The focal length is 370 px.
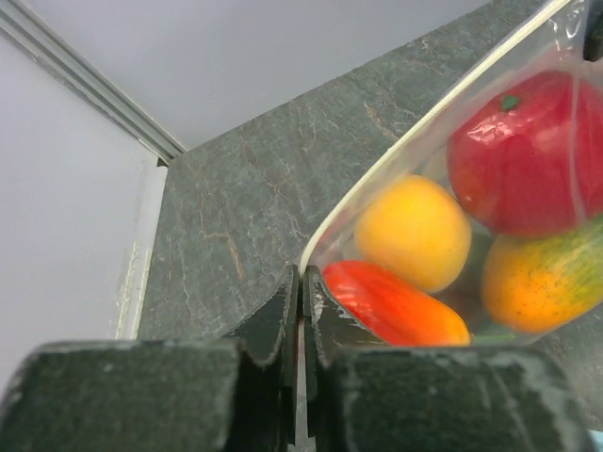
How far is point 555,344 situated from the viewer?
27.6cm

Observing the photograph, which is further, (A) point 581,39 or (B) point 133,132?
(B) point 133,132

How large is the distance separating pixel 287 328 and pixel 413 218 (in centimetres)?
11.5

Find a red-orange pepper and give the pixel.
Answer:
(391, 303)

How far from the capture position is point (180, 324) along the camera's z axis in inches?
18.17

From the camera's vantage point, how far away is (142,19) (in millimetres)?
507

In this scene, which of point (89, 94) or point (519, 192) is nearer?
point (519, 192)

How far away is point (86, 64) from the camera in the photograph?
0.55 m

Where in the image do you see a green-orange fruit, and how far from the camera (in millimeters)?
[546, 283], 187 millimeters

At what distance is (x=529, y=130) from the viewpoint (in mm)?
162

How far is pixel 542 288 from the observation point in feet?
0.62

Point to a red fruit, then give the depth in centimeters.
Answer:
(528,152), 16.4 centimeters

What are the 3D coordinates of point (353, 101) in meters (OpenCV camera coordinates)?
(0.066, -0.176, 0.519)

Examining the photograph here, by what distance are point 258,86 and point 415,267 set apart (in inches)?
19.86

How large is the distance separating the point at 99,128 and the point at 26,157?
142 mm

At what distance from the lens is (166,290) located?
1.656 ft

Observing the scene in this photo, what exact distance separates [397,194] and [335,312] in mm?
106

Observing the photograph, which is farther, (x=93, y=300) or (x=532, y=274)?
(x=93, y=300)

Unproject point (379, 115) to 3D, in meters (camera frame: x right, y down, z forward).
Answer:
(0.094, -0.144, 0.481)

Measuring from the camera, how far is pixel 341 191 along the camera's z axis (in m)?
0.45
